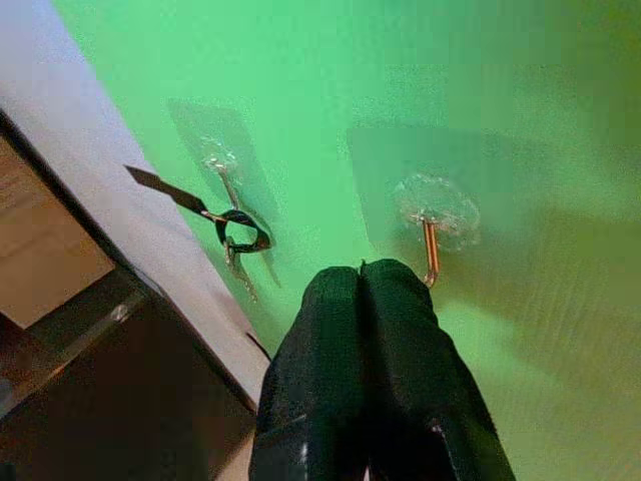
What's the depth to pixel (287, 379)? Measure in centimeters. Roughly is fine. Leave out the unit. 7
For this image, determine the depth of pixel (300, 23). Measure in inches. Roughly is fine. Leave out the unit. 4
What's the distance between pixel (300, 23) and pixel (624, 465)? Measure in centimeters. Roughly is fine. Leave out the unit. 16
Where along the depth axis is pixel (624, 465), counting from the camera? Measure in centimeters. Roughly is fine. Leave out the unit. 12
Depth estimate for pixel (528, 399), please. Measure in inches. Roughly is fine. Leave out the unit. 5
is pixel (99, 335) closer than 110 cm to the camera yes
